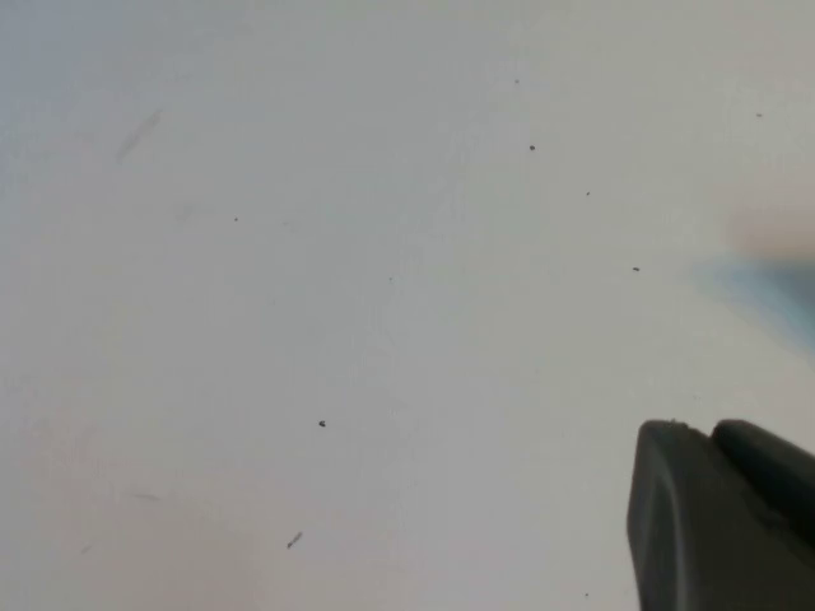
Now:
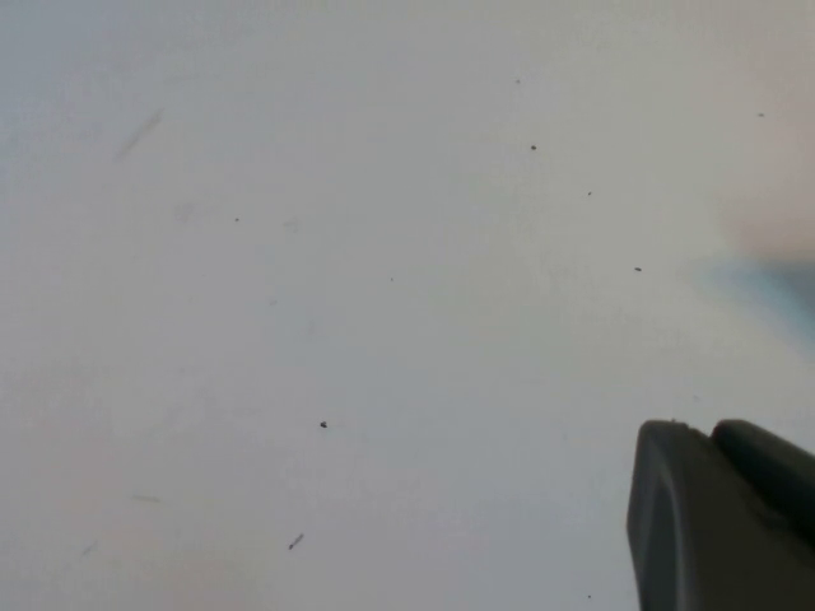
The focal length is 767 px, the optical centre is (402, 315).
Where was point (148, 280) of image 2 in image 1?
[143, 281]
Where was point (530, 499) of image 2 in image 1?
[527, 499]
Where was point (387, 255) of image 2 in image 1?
[384, 255]
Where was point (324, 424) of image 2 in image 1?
[322, 423]
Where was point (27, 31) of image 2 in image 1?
[23, 32]
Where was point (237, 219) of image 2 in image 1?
[233, 220]
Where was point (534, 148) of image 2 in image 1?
[532, 148]
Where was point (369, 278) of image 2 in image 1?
[366, 278]
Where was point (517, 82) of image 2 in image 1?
[514, 83]
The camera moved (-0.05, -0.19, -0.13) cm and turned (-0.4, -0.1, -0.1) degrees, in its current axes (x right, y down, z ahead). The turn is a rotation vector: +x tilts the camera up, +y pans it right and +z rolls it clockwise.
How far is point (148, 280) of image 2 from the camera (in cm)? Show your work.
Match in image 1: (143, 281)
Lens distortion: small
Corrected for the turn = (143, 281) rotated by (0.4, 0.1, 0.1) degrees = (144, 275)
Disparity in y = 275 - 280 = -5 px, too small to triangulate
Depth ~ 33.2 cm
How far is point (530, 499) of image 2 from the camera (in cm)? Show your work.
Match in image 1: (527, 499)
Lens distortion: small
Corrected for the turn = (527, 499) rotated by (0.4, 0.1, 0.1) degrees = (528, 494)
Disparity in y = 494 - 499 = -5 px, too small to triangulate
Depth ~ 24.9 cm
